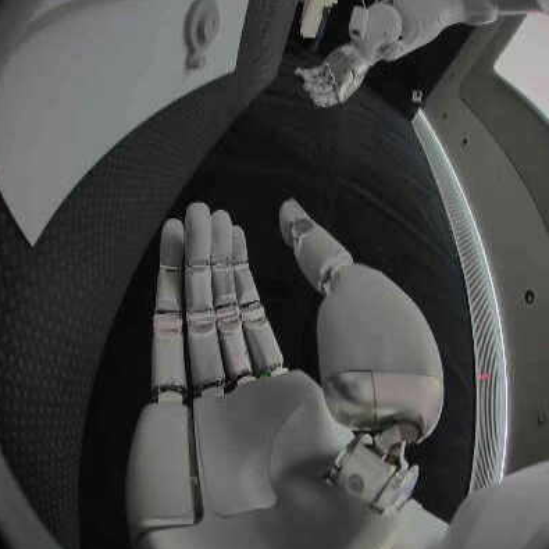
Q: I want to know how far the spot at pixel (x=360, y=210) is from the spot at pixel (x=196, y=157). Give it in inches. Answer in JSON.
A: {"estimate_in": 32.0}
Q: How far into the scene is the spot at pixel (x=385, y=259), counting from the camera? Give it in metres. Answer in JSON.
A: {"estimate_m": 0.814}
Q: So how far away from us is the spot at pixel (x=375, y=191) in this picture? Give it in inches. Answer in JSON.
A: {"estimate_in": 38.5}
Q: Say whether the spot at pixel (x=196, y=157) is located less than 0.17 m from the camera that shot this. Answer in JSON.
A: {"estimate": false}
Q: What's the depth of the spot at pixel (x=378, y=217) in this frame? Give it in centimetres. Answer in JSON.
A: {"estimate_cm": 90.1}
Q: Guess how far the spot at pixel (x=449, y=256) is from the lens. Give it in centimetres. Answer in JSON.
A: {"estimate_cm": 104.8}
